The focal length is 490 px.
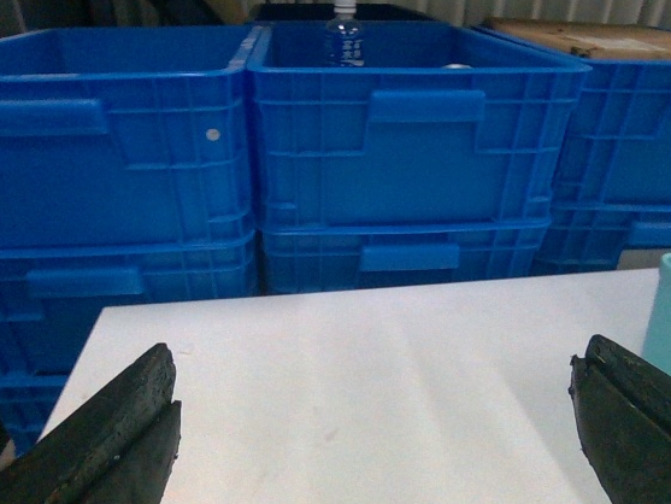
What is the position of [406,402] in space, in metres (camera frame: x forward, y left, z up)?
(0.372, -0.054, -0.115)

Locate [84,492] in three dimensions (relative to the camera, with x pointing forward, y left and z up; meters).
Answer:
(0.069, 0.036, -0.035)

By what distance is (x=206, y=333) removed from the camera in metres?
0.437

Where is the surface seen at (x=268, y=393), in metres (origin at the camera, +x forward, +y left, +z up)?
(0.380, 0.053, -0.111)

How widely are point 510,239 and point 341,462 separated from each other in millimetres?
311

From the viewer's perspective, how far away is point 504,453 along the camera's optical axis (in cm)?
33.0

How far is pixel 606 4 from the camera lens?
1492 millimetres

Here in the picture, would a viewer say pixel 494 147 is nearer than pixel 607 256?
Yes

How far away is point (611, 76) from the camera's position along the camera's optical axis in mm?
484

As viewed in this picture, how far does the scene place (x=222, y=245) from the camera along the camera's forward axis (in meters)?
0.461

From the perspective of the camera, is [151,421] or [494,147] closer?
[151,421]

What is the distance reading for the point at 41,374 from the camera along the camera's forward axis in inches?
20.62

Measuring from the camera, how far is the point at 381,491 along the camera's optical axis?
1.006ft

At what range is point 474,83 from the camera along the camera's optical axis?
0.433 m

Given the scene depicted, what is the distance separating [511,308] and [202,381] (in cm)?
29.3

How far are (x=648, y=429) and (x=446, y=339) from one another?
360 millimetres

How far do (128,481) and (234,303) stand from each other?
402 mm

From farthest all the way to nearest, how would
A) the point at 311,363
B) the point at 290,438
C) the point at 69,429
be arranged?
the point at 311,363
the point at 290,438
the point at 69,429

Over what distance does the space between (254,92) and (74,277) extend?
24.1 cm

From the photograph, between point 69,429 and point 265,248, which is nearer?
point 69,429

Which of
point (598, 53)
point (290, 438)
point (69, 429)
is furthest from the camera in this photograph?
point (598, 53)

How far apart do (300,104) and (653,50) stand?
1.618 ft

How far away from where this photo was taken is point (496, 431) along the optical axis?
347 mm
